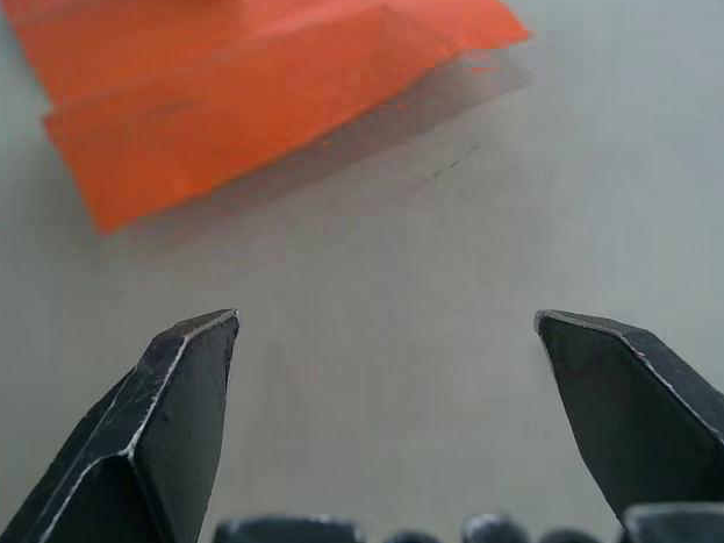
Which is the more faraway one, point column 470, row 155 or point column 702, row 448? point column 470, row 155
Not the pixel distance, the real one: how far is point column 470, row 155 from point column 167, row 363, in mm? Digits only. 130
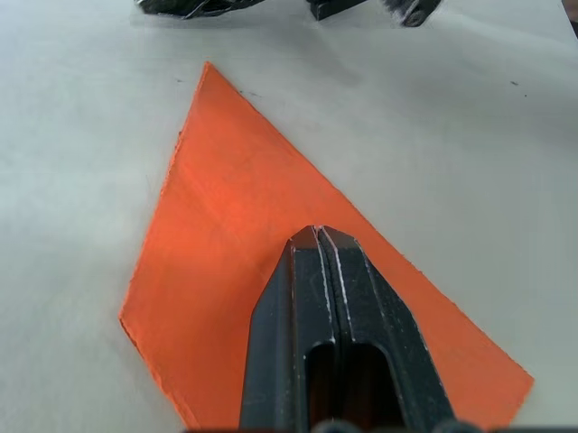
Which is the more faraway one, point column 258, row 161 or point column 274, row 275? point column 258, row 161
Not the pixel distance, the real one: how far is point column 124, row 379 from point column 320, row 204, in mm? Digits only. 71
